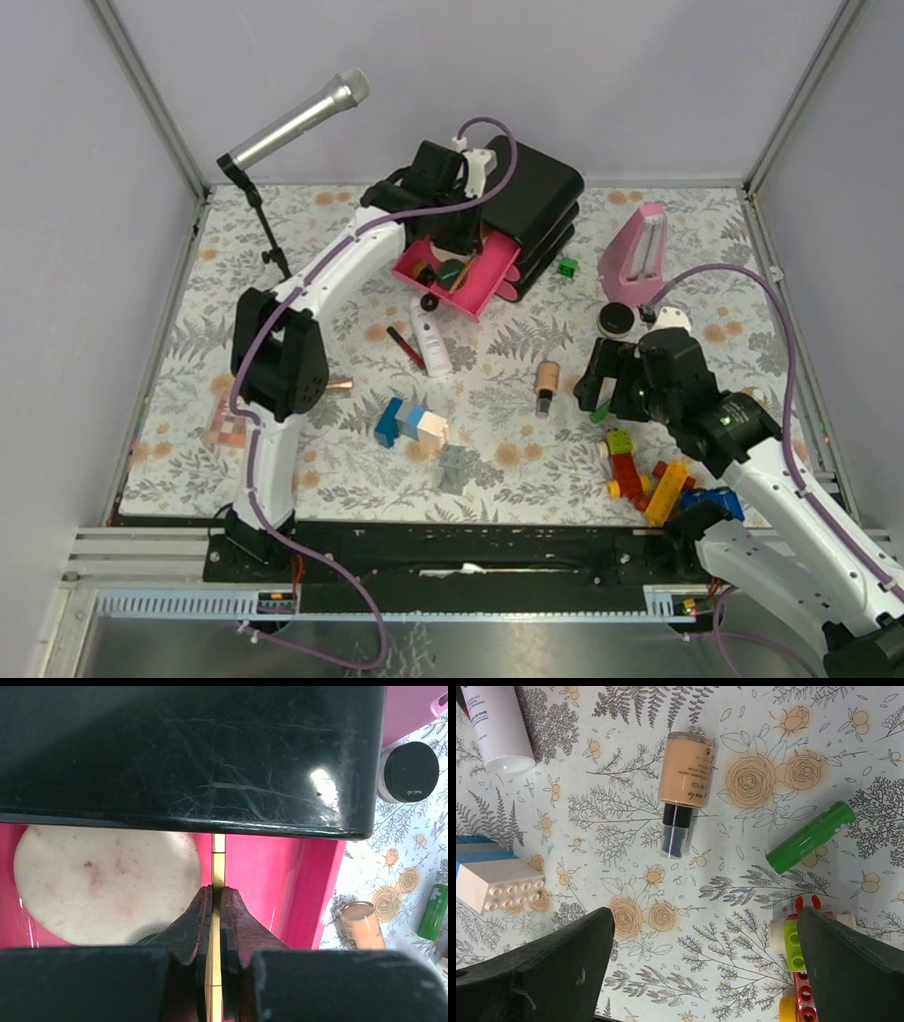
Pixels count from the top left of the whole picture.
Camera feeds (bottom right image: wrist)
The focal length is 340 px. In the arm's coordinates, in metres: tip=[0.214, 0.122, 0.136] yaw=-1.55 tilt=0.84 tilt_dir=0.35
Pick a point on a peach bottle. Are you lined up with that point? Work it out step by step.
Peach bottle: at (684, 779)
Where the gripper would land if lowered vertically: (762, 880)
Gap right in the image ≈ -0.053 m
Gap up in the image ≈ 0.078 m
Image right, in the arm's axes = (cos(yaw), sin(yaw)) = (cos(-1.55), sin(-1.55)) = (0.021, -1.000)
Image up, in the arm's axes = (-sin(yaw), cos(yaw)) = (1.000, 0.021)
Move = gap right × image right + gap up × image up = -0.053 × (0.021, -1.000) + 0.078 × (1.000, 0.021) = (0.077, 0.055) m
New position = tip + move = (0.214, 0.122) + (0.077, 0.055) = (0.291, 0.177) m
Length of the move = √(0.077² + 0.055²) = 0.095 m
Lined up (within 0.02 m)? 0.095 ≥ 0.02, so no
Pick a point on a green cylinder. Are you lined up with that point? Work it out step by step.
Green cylinder: at (811, 836)
Where the gripper would land if lowered vertically: (762, 880)
Gap right in the image ≈ 0.038 m
Gap up in the image ≈ 0.034 m
Image right, in the arm's axes = (cos(yaw), sin(yaw)) = (cos(-1.55), sin(-1.55)) = (0.021, -1.000)
Image up, in the arm's axes = (-sin(yaw), cos(yaw)) = (1.000, 0.021)
Move = gap right × image right + gap up × image up = 0.038 × (0.021, -1.000) + 0.034 × (1.000, 0.021) = (0.035, -0.037) m
New position = tip + move = (0.214, 0.122) + (0.035, -0.037) = (0.249, 0.085) m
Length of the move = √(0.035² + (-0.037)²) = 0.051 m
Lined up (within 0.02 m)? 0.051 ≥ 0.02, so no
